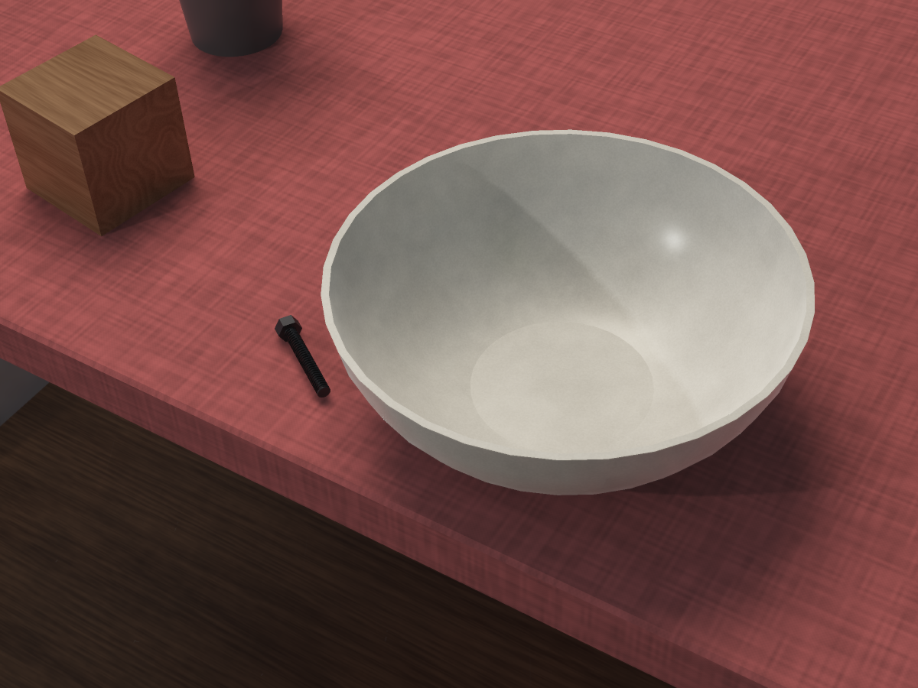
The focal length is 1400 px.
What's the camera's distance to the bolt at [292, 335]?
Close to 589 mm.
If you measured straight from the bolt at [292, 335] to the cube at [98, 133] with a ruler, what would you get?
My estimate is 131 mm.
So how far away from us is the bowl at [567, 308] in this picture?
599 mm from the camera.
